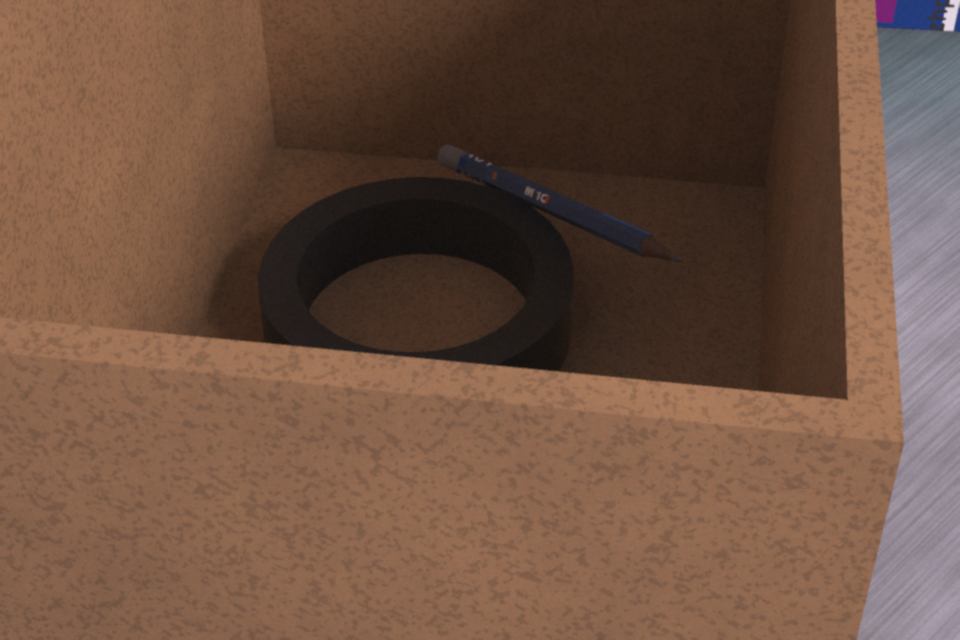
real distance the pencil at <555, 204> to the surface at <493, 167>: 33 millimeters
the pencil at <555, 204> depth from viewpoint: 528 millimeters
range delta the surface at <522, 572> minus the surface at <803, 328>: -71 millimeters
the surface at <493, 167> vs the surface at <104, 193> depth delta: 120 millimeters
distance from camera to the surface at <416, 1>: 555 millimeters
